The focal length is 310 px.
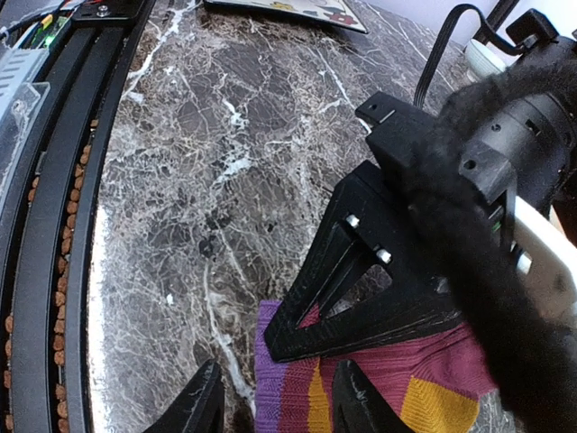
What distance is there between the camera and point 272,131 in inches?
8.34

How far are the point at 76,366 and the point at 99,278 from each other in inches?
1.75

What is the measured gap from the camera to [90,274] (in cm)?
12.9

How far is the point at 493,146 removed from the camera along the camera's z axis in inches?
3.59

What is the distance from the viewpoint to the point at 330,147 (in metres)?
0.22

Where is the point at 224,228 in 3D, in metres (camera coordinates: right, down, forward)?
(-0.030, 0.006, 0.164)

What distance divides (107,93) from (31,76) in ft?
0.24

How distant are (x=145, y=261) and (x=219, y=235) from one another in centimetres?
4.1

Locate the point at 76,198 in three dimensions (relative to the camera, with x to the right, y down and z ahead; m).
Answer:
(-0.116, -0.010, 0.149)

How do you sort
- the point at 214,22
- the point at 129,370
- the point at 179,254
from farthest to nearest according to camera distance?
1. the point at 214,22
2. the point at 179,254
3. the point at 129,370

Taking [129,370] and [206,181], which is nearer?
[129,370]

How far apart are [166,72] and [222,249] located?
0.15m

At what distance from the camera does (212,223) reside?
0.16 m

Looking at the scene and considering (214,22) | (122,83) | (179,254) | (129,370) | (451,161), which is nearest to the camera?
(451,161)

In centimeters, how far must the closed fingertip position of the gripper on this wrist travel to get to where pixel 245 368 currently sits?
4.5

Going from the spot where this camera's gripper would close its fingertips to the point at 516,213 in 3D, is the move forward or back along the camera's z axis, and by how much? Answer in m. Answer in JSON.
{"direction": "back", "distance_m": 0.018}

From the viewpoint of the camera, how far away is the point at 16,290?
4.35 inches

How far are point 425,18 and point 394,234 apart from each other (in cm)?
71.4

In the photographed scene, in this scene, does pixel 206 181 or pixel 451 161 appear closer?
pixel 451 161

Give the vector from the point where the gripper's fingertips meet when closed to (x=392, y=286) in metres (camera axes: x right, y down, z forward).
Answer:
(0.036, -0.030, 0.000)

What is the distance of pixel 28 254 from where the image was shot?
121 millimetres

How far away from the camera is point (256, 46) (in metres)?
0.27

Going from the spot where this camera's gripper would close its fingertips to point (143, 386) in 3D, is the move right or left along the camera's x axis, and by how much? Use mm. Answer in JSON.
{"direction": "left", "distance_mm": 61}

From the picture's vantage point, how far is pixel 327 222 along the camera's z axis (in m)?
0.12

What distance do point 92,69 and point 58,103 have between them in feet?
0.14

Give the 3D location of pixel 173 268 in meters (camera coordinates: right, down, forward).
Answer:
(-0.053, 0.025, 0.145)
